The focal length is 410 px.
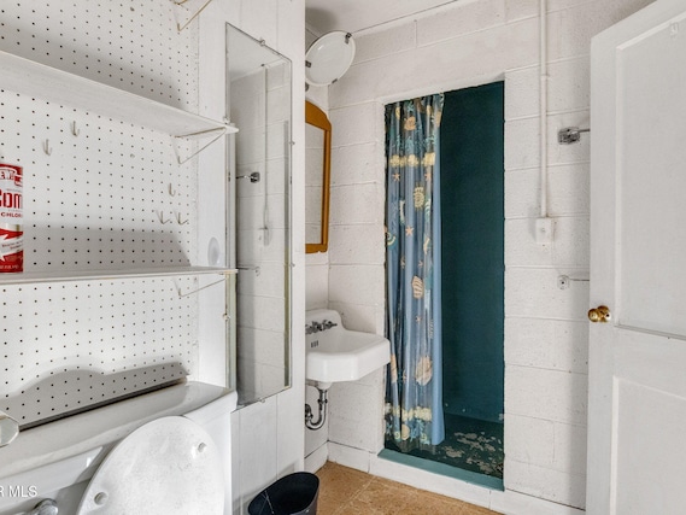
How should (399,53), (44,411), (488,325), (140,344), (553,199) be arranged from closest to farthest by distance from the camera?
(44,411) < (140,344) < (553,199) < (399,53) < (488,325)

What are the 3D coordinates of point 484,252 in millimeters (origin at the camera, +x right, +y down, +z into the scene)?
(939, -32, 2694)

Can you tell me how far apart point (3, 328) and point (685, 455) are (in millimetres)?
1902

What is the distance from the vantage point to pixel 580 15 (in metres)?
1.65

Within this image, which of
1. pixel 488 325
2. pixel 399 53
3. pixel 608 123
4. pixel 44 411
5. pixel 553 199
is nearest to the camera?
pixel 44 411

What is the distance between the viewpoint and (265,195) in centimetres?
164

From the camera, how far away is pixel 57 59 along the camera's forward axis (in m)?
1.06

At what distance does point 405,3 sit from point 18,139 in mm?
1721

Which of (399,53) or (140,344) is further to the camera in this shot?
(399,53)

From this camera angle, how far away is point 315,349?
2007mm

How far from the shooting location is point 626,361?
139cm

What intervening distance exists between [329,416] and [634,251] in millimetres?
1739

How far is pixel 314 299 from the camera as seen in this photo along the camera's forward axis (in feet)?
7.56

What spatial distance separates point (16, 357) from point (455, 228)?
2393 millimetres

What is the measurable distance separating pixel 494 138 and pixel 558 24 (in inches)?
37.5

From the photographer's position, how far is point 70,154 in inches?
42.6

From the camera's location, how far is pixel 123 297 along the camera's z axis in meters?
1.19

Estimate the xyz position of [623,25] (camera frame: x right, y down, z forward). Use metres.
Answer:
(0.98, -0.81, 1.40)

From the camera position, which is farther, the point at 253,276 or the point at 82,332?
the point at 253,276

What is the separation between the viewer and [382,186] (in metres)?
2.23

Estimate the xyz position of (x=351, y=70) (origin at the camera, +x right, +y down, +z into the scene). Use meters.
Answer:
(0.05, -1.04, 2.28)

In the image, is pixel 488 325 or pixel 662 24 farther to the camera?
pixel 488 325

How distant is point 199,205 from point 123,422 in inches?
26.6
